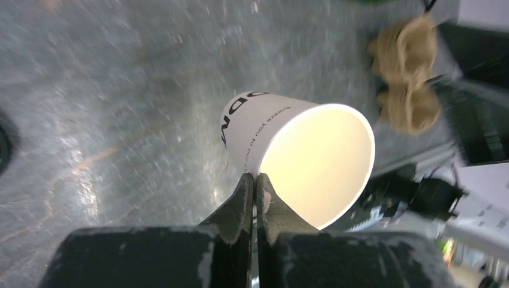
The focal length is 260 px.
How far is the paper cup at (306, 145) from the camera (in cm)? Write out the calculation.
Physical span ≈ 11.4 cm
Endpoints: (241, 94), (362, 190)
Span in the image = √((362 - 241)² + (190 - 94)²) = 154 px
Distance = focal length × physical span / span in the image = 260 × 11.4 / 154 = 19.2 cm
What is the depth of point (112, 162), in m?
0.328
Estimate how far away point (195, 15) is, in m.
0.343
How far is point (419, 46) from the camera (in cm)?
48.5
